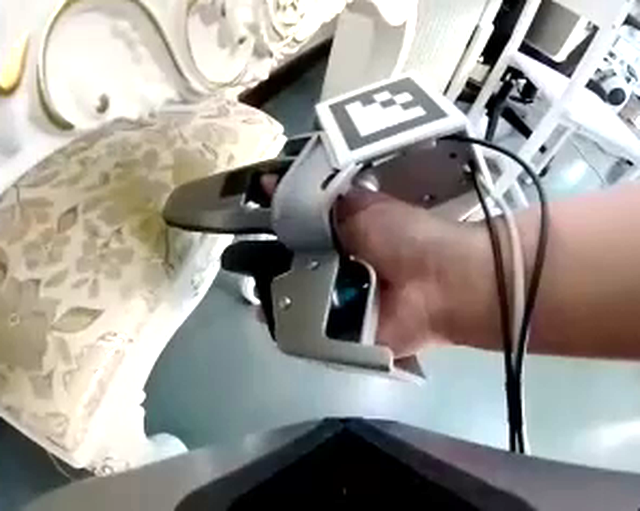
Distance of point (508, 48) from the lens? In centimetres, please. Around 77.0 centimetres.
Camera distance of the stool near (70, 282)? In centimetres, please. The stool near (70, 282) sits about 17.7 centimetres away.
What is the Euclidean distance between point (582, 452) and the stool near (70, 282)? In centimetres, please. About 102.4 centimetres.
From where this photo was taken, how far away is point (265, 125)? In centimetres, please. About 32.4 centimetres from the camera.
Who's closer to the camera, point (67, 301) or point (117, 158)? Point (67, 301) sits closer.
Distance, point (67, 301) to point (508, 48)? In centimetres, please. I'd say 111.8 centimetres.
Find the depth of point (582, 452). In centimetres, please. Somewhere near 58.5 centimetres.
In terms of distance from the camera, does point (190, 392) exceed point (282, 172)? Yes
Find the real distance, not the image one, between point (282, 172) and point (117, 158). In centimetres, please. Estimated: 16.6 centimetres.
